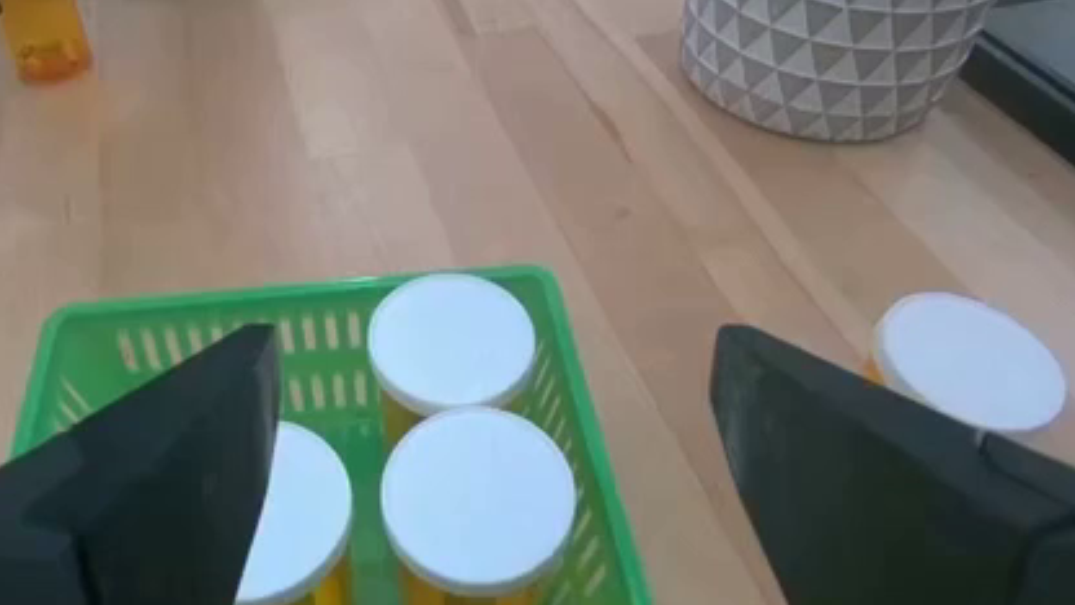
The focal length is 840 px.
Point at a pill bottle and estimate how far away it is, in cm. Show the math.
Position in the image: (448, 334)
Endpoints: (372, 372), (529, 319)
Apparent size = √((529 − 372)² + (372 − 319)²) = 166 px
Real size ≈ 4.5 cm
Depth = focal length × real size / apparent size = 840 × 4.5 / 166 = 22.8 cm
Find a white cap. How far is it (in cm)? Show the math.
Position in the image: (476, 477)
Endpoints: (381, 502), (574, 502)
Apparent size = 574 − 381 = 193 px
Real size ≈ 4.4 cm
Depth = focal length × real size / apparent size = 840 × 4.4 / 193 = 19.2 cm
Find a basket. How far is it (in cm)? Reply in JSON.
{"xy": [109, 342], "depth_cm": 25.1}
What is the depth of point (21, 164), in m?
0.38
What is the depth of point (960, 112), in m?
0.41
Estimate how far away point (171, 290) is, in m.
0.33
